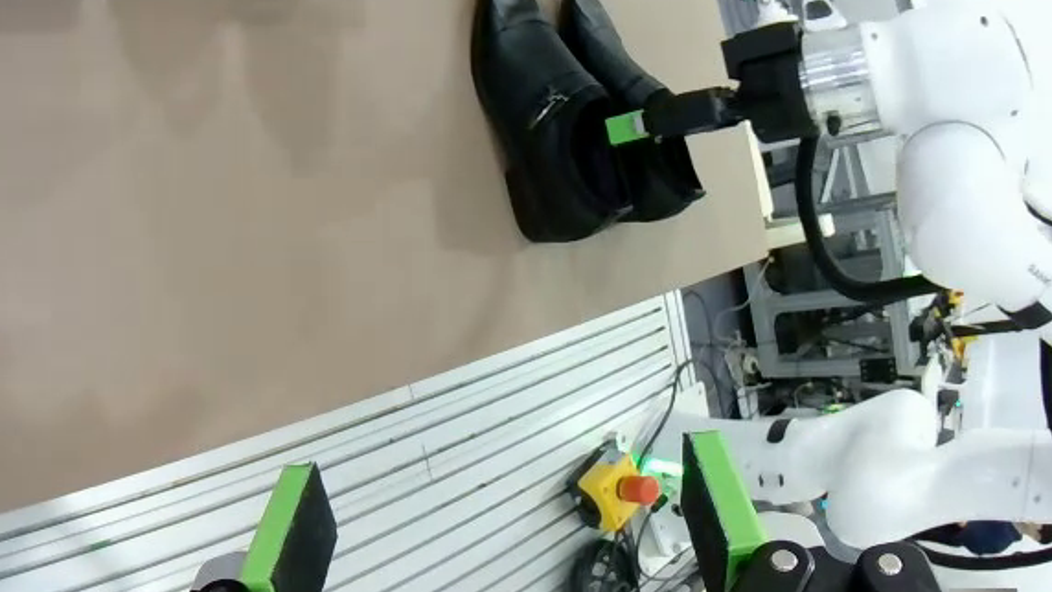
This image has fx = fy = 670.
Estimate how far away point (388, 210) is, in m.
0.528
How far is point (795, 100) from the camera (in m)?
0.455
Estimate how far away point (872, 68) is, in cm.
41.4
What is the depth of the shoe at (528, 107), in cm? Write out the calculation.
Physical span: about 10.7 cm
Edges: (489, 119), (600, 85)
Apparent span = sqrt((600 - 489)^2 + (119 - 85)^2) = 116 px
Depth = focal length * physical span / apparent span = 670 * 10.7 / 116 = 61.8 cm
